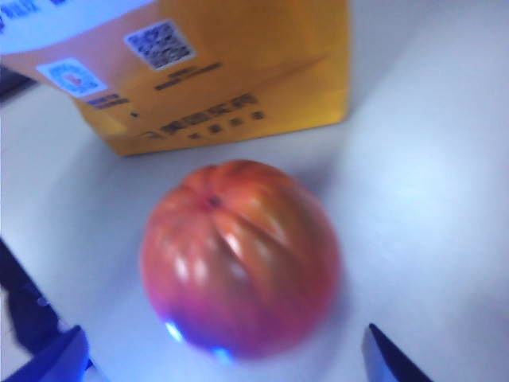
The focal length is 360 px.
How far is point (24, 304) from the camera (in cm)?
22.1
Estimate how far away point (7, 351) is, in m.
0.21
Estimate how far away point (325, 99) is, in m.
0.19
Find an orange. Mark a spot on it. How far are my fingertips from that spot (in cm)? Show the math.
Where the fingertips would meet: pixel (225, 330), depth ≈ 9.6 cm
Orange: pixel (239, 258), depth ≈ 11.1 cm
Ahead = object depth - fingertip depth = 11.1 - 9.6 = 1.5 cm
Right of the fingertips ≈ 0.3 cm
Down from the fingertips ≈ -1.6 cm
Distance = √(ahead² + right² + down²) = √(1.5² + 0.3² + (-1.6)²) = 2.2 cm
